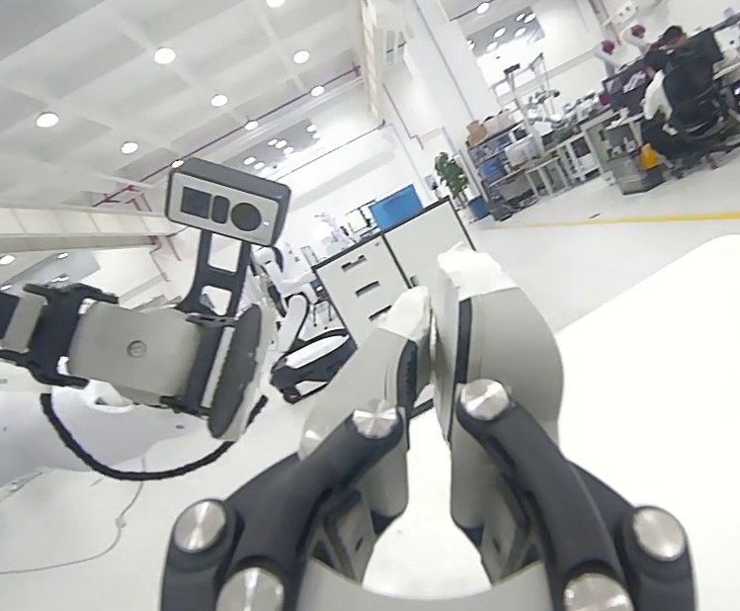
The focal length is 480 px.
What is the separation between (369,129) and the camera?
6812mm

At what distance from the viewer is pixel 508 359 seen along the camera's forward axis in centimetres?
10.4

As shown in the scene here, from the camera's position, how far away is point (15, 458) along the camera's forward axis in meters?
0.46

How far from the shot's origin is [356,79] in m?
6.71

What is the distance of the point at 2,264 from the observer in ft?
20.50

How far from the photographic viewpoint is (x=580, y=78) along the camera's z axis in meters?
6.19

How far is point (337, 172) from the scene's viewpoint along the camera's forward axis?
6843mm

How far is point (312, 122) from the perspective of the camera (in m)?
6.80

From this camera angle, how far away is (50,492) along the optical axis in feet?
15.33
